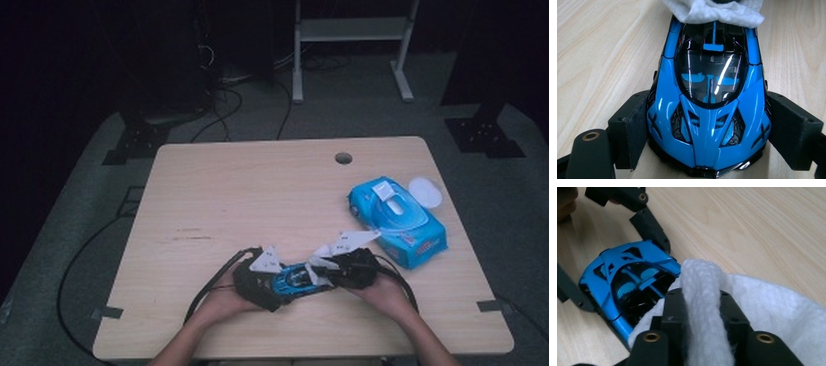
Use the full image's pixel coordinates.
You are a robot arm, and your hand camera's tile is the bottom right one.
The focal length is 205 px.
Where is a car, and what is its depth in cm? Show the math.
Location: (626, 280)
Edge pixels: (600, 311), (656, 245)
Size in the image = √((656 - 600)² + (311 - 245)²) = 87 px
True size ≈ 6.6 cm
Depth = focal length · true size / size in the image = 205 · 6.6 / 87 = 15.6 cm
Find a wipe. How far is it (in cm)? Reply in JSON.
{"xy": [706, 332], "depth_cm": 7.8}
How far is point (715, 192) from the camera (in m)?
0.235
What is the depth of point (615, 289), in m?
0.139
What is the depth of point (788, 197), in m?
0.229
